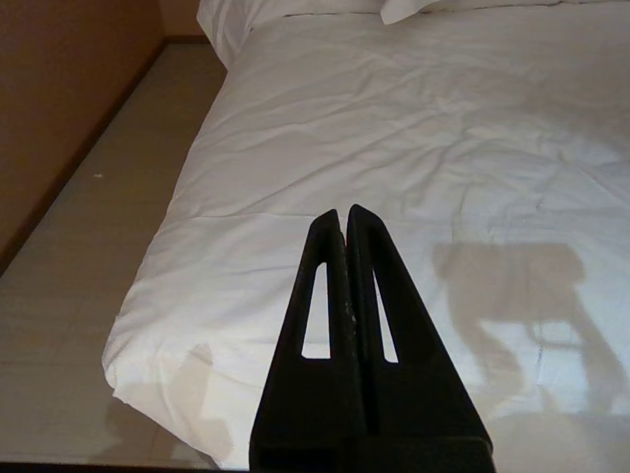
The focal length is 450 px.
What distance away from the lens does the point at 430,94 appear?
0.73 metres

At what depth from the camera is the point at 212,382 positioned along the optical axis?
46.2 centimetres

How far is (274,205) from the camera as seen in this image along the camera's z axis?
526mm

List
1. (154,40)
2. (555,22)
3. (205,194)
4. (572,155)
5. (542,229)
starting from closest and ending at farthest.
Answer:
1. (542,229)
2. (205,194)
3. (572,155)
4. (555,22)
5. (154,40)

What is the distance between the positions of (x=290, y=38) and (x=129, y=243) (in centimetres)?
77.7

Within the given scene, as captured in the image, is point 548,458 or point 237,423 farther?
point 237,423

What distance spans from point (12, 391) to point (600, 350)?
3.851 ft

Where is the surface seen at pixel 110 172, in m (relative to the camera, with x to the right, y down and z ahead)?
(-0.722, -0.226, 1.547)

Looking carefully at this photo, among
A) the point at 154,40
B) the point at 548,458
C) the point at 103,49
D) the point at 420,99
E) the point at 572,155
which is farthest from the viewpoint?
the point at 154,40

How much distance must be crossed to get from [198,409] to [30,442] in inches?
27.38

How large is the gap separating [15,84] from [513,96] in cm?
133.1

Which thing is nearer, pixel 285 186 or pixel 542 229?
pixel 542 229

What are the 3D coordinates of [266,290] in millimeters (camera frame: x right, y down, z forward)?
(-49, 55, 447)

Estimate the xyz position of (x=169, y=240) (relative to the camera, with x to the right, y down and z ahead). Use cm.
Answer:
(-16.5, 0.4, 50.0)

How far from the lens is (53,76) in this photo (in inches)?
56.43

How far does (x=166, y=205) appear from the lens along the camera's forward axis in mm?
1429

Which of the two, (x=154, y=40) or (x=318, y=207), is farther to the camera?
(x=154, y=40)

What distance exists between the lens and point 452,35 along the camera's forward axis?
0.92 metres

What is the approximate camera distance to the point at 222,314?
0.44 meters

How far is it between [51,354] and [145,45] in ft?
5.09

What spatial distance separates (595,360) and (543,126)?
0.38m

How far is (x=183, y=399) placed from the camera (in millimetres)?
488

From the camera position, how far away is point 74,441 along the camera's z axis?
93.3 centimetres
